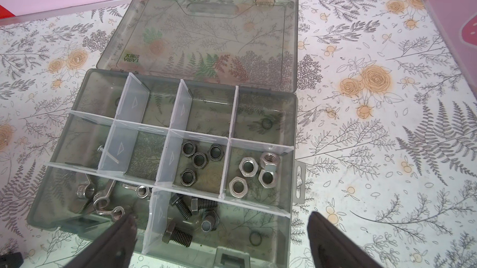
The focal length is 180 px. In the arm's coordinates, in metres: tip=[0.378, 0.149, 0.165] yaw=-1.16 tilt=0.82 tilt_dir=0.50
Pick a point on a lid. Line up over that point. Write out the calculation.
Lid: at (215, 35)
Going straight down, the gripper lands at: (232, 206)
Gap right in the picture ~ -0.027 m
Gap up in the picture ~ 0.263 m
Picture right, in the arm's axes = (cos(yaw), sin(yaw)) = (cos(-1.16), sin(-1.16)) = (0.399, -0.917)
Picture up, in the arm's axes = (-sin(yaw), cos(yaw)) = (0.917, 0.399)
Move = gap right * picture right + gap up * picture up = -0.027 * (0.399, -0.917) + 0.263 * (0.917, 0.399) = (0.230, 0.130) m
Target = tip + move = (0.378, 0.149) + (0.230, 0.130) = (0.608, 0.279) m
Length of the move = sqrt(0.230**2 + 0.130**2) = 0.264 m
Lined up to begin with (within 0.02 m)? 0.264 >= 0.02, so no
